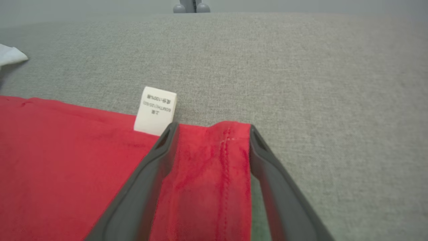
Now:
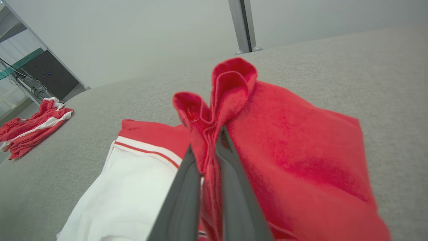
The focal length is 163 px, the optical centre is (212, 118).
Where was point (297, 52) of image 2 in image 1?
[223, 29]
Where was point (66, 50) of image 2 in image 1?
out of view
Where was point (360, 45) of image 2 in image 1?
[307, 36]
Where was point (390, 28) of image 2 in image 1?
[349, 17]
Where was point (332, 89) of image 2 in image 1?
[243, 116]
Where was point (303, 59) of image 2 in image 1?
[225, 46]
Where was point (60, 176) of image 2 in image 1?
out of view
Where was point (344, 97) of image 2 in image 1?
hidden
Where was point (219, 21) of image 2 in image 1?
out of view
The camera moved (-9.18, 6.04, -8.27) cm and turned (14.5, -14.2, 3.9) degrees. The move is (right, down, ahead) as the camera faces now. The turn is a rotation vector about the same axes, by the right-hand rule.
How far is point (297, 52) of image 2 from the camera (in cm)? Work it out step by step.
In image 1: (223, 29)
Lens distortion: small
With the camera's turn undone = (223, 29) rotated by (-14.5, 14.2, -3.9) degrees = (258, 73)
Shift in x = 258 - 297 = -39 px
Pixels from centre = 258 - 212 = 46 px
Depth = (focal length × move right - pixels from centre × move ahead) / shift = (163 × (-9.18) - 46 × (-8.27)) / (-39) = (-1496.34 - (-380.42)) / (-39) = -1115.92 / (-39) = 28.6 cm
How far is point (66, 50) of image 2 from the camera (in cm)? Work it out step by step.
In image 1: out of view, so can't triangulate
Depth by eye ≈ 82.7 cm
